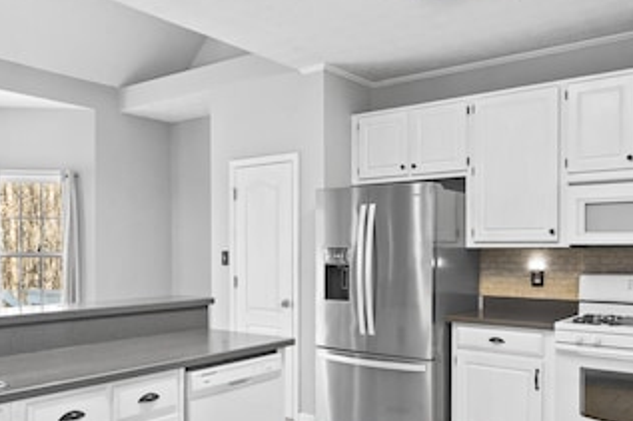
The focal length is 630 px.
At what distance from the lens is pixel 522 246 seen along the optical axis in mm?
4014

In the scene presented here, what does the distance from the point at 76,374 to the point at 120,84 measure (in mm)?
4338

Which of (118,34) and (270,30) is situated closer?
(270,30)

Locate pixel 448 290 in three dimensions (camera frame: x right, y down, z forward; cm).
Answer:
(84, 52, 402)

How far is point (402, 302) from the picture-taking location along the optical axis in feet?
12.9

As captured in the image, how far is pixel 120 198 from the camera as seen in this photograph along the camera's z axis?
19.8 ft

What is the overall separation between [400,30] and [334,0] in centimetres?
63

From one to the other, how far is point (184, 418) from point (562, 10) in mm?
2996

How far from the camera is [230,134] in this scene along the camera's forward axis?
200 inches

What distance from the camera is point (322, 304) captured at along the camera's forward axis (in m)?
4.27

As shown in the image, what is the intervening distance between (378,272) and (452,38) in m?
1.56

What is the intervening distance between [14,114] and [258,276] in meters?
2.88

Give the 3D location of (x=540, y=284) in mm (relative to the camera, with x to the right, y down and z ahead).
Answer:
(1502, 508, 4254)

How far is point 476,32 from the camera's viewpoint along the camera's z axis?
4031 mm

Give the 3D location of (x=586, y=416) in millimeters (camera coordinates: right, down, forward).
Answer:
(1491, 1144, 3438)

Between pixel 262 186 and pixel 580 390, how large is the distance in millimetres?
2608

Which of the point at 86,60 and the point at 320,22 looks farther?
the point at 86,60

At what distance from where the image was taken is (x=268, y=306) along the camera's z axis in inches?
187

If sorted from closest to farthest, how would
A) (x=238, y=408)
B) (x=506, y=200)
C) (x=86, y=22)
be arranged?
1. (x=238, y=408)
2. (x=506, y=200)
3. (x=86, y=22)

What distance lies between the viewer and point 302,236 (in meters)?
4.60

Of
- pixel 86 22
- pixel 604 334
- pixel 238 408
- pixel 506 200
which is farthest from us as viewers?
pixel 86 22

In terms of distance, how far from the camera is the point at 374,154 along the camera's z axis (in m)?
4.63
